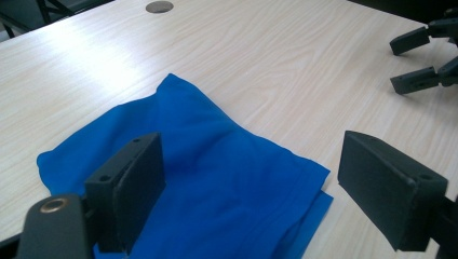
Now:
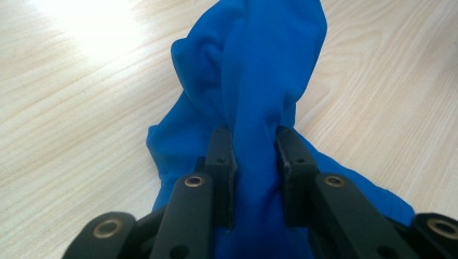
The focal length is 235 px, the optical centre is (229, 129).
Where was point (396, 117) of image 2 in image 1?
[320, 111]
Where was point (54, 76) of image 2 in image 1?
[72, 113]
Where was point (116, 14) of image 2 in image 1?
[112, 67]
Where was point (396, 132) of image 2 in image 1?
[318, 122]
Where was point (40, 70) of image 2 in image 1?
[63, 111]
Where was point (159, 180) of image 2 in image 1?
hidden
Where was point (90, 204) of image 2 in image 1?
hidden
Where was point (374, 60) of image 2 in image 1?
[306, 73]
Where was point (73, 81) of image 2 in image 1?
[85, 115]
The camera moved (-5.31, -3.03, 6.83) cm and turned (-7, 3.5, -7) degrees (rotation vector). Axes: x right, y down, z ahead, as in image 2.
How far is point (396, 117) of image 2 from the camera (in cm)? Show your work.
Same point in image 1: (320, 111)
Lens distortion: small
Corrected for the turn = (320, 111) rotated by (7, -3.5, 7) degrees = (308, 93)
Disparity in x = 308 - 396 = -88 px
Pixels from centre = 308 - 229 = 79 px
Depth = (focal length * move right - pixels from centre * move ahead) / disparity = (235 * (-5.31) - 79 * 6.83) / (-88) = (-1247.85 - 539.57) / (-88) = -1787.42 / (-88) = 20.3 cm
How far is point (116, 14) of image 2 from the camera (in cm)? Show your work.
Same point in image 1: (112, 67)
Lens distortion: small
Corrected for the turn = (112, 67) rotated by (7, -3.5, 7) degrees = (99, 16)
Disparity in x = 99 - 116 = -17 px
Pixels from centre = 99 - 229 = -130 px
Depth = (focal length * move right - pixels from centre * move ahead) / disparity = (235 * (-5.31) - (-130) * 6.83) / (-17) = (-1247.85 - (-887.9)) / (-17) = -359.95 / (-17) = 21.2 cm
